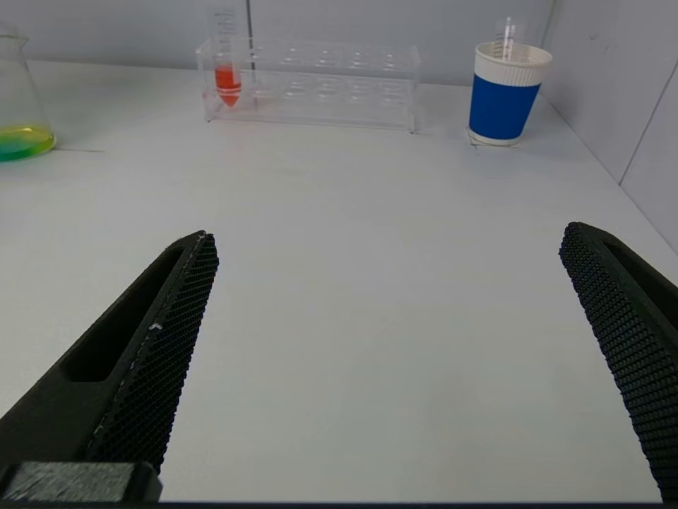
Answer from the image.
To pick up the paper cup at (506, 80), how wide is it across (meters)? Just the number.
0.064
